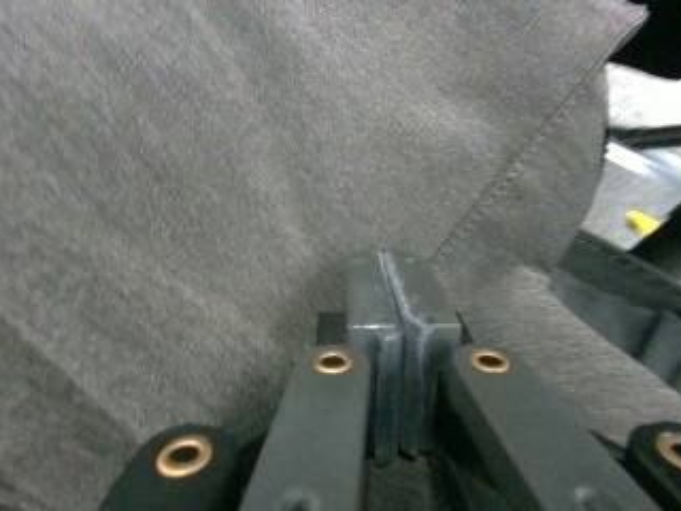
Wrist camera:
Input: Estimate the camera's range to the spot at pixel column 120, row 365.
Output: Approx. 99mm
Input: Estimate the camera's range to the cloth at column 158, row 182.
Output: Approx. 137mm
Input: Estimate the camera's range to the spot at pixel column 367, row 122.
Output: Approx. 161mm
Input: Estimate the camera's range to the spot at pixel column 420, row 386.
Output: Approx. 82mm
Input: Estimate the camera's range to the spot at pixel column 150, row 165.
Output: Approx. 137mm
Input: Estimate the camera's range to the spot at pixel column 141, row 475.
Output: Approx. 56mm
